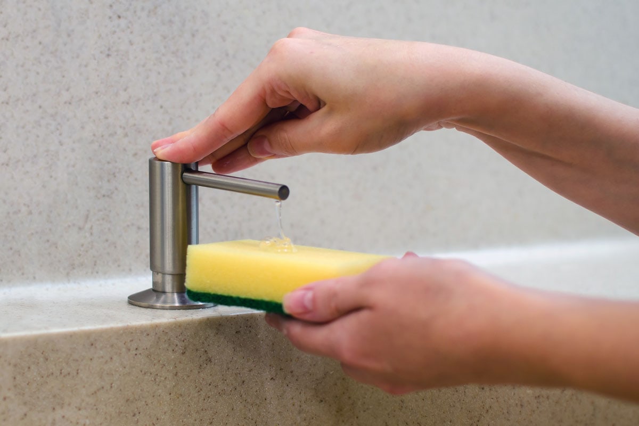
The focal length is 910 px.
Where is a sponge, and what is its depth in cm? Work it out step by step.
Location: (262, 272)
Edge pixels: (186, 278), (387, 256)
Span in the image = sqrt((387 - 186)^2 + (278 - 256)^2) = 202 px
Physical span: about 10.0 cm
Distance from the camera = focal length * physical span / span in the image = 910 * 10.0 / 202 = 45.0 cm
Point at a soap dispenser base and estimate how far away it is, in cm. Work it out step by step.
Location: (165, 301)
Edge pixels: (128, 297), (214, 304)
Span in the image = sqrt((214 - 128)^2 + (304 - 297)^2) = 86 px
Physical span: about 4.8 cm
Distance from the camera = focal length * physical span / span in the image = 910 * 4.8 / 86 = 50.8 cm
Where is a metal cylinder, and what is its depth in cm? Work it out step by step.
Location: (169, 223)
Edge pixels: (169, 162), (170, 291)
Span in the image = sqrt((170 - 169)^2 + (291 - 162)^2) = 129 px
Physical span: about 7.2 cm
Distance from the camera = focal length * physical span / span in the image = 910 * 7.2 / 129 = 50.8 cm
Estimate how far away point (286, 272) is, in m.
0.44
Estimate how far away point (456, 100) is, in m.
0.50
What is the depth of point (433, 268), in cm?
39.6
